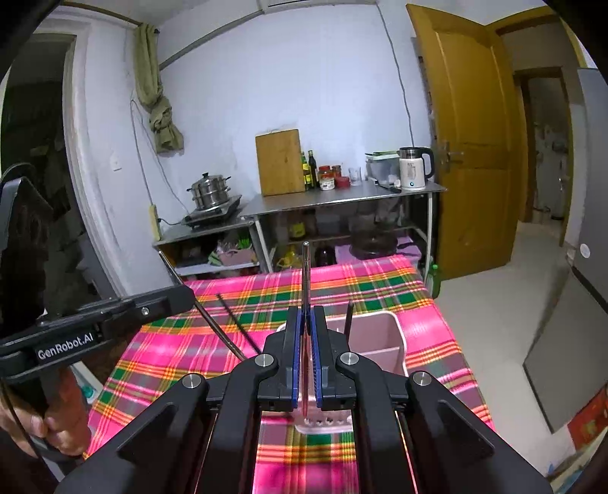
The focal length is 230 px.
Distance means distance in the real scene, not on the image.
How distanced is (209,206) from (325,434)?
55.55 inches

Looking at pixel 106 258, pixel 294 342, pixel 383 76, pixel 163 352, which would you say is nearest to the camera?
pixel 294 342

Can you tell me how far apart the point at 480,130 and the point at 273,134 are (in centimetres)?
142.0

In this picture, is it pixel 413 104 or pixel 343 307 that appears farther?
pixel 413 104

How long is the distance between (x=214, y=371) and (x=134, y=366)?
233 mm

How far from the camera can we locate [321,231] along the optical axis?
163.9 cm

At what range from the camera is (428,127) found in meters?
1.36

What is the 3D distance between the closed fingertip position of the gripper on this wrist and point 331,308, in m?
0.39

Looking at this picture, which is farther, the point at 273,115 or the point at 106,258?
the point at 273,115

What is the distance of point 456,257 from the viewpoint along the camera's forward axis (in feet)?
4.67

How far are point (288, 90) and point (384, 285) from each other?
4.864 feet

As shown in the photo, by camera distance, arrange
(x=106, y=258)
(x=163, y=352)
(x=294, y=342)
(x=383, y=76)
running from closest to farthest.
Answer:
(x=294, y=342) → (x=163, y=352) → (x=106, y=258) → (x=383, y=76)

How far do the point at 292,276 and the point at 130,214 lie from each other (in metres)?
1.18

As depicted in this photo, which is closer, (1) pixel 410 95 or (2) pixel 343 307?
(2) pixel 343 307

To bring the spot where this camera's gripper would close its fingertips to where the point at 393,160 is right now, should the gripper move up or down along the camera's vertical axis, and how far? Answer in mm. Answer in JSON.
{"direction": "up", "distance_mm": 620}

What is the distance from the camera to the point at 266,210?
1286 millimetres

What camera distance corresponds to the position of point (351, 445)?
235 mm

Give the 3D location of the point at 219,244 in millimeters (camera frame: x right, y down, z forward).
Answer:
(-533, -72, 1427)

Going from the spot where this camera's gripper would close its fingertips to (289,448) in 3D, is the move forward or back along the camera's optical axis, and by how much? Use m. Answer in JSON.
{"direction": "forward", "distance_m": 0.115}

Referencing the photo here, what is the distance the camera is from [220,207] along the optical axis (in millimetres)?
1335

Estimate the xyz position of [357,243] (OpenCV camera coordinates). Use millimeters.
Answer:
(355, -79, 1494)

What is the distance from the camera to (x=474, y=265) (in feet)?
4.78

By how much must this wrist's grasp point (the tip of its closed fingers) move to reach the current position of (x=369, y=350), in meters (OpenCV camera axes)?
(0.092, 0.096, 0.168)

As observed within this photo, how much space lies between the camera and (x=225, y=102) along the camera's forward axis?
1368 mm

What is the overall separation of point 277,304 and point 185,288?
1.402ft

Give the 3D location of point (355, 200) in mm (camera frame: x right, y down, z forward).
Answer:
(281, -292, 1197)

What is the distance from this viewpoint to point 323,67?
1.23 m
